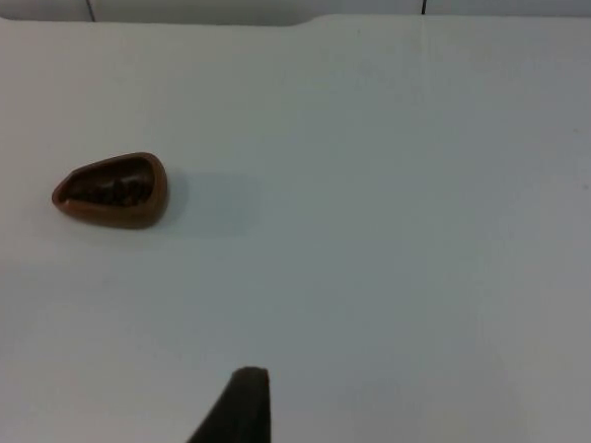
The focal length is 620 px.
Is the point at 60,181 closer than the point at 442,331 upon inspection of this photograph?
No

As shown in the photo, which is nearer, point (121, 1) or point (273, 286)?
point (273, 286)

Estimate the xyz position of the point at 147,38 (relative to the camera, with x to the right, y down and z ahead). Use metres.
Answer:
(-0.166, -0.206, 0.708)

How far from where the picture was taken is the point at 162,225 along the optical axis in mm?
517

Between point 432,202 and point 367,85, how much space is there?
17.1cm

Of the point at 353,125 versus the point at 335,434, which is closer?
the point at 335,434

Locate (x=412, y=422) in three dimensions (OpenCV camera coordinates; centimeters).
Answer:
(7.5, 12.9, 39.5)

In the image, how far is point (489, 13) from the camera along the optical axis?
0.721 meters

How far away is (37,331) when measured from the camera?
0.451 meters

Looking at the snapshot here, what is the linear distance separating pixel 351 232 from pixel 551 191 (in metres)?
0.177

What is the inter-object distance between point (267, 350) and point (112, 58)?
1.335 feet

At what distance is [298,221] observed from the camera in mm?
515

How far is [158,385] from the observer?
0.419 metres

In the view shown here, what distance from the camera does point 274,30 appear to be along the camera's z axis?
2.328ft

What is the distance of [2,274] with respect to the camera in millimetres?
488

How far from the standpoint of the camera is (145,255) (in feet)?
1.626

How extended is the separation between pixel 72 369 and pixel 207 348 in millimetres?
93
